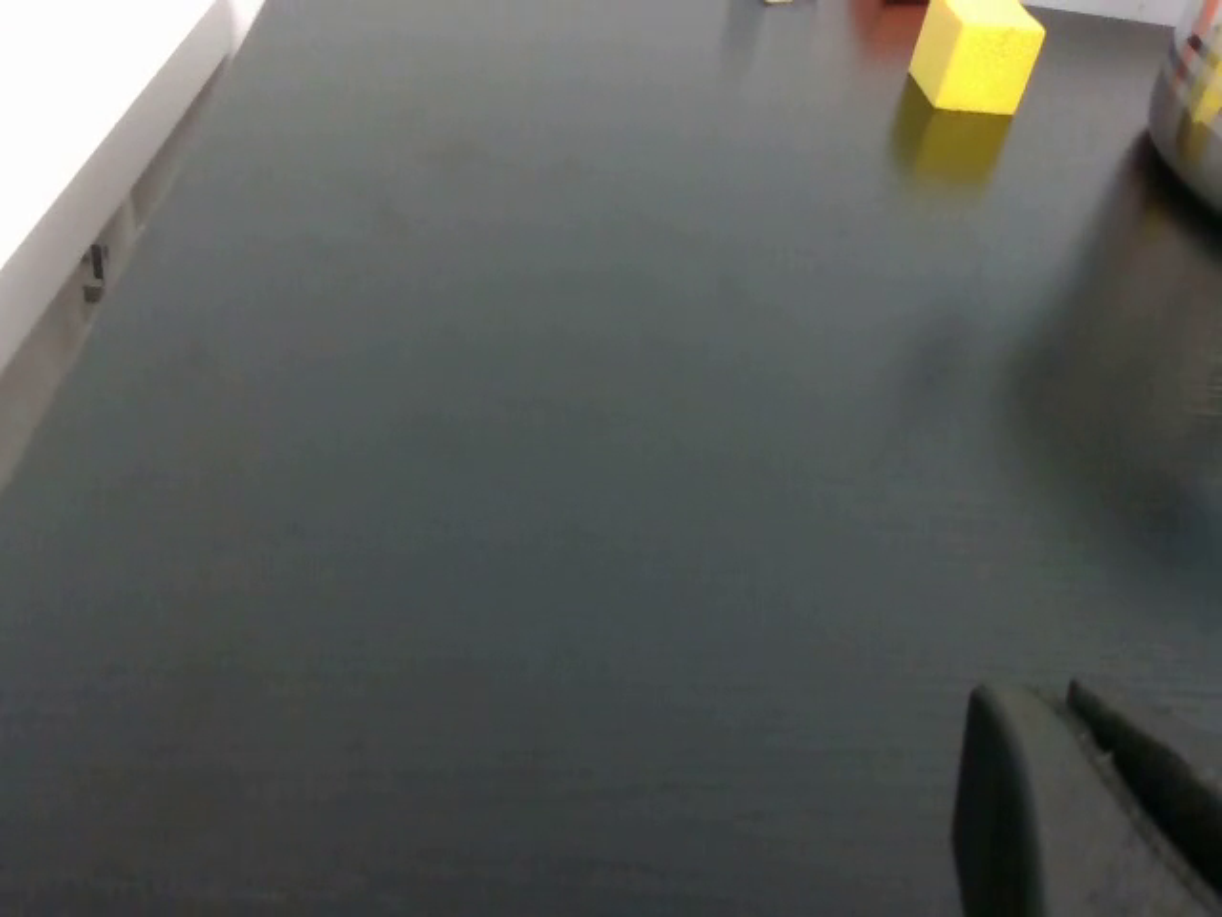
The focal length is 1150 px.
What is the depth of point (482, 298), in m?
0.326
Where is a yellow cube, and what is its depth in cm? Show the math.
Location: (978, 46)
Opposite edges: (915, 49), (1035, 59)
Apparent size = √((1035 - 915)² + (59 - 49)²) = 120 px
Physical size ≈ 5.1 cm
Distance from the camera = focal length · physical size / apparent size = 1150 · 5.1 / 120 = 48.9 cm
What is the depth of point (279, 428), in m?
0.270
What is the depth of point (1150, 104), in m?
0.485
